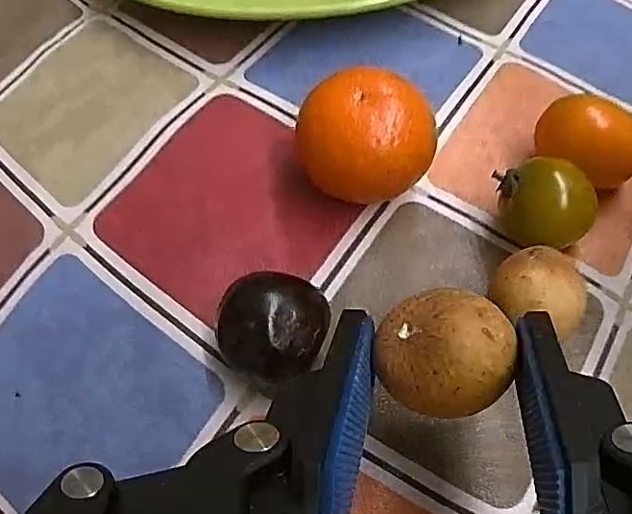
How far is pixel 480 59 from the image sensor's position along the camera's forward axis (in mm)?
206

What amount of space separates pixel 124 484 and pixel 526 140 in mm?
162

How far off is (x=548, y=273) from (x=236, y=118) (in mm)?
113

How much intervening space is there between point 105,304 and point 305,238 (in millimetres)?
62

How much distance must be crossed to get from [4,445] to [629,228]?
0.198 m

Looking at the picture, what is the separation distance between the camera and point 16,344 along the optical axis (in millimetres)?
158

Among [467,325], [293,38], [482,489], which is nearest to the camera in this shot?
[467,325]

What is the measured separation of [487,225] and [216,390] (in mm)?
91

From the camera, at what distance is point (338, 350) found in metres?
0.111

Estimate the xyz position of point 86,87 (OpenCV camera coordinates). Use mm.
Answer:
(-88, -59, 205)

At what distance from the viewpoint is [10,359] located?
0.510ft

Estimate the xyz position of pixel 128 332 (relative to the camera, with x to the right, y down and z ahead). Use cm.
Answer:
(-5.3, 2.2, 15.9)

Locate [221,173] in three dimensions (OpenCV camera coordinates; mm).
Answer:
(-30, -25, 184)

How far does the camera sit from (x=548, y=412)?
0.088 m

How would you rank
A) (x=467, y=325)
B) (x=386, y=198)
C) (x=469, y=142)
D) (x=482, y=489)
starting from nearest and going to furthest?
(x=467, y=325) < (x=482, y=489) < (x=386, y=198) < (x=469, y=142)

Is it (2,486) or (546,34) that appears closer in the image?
(2,486)

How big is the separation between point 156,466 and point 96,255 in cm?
6.5

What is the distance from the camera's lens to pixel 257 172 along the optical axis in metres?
0.183

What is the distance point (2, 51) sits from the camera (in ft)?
0.717

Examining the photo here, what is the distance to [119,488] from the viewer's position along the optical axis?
0.274ft

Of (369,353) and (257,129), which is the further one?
(257,129)

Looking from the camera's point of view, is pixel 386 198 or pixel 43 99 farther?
pixel 43 99

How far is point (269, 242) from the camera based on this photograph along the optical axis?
0.171 m
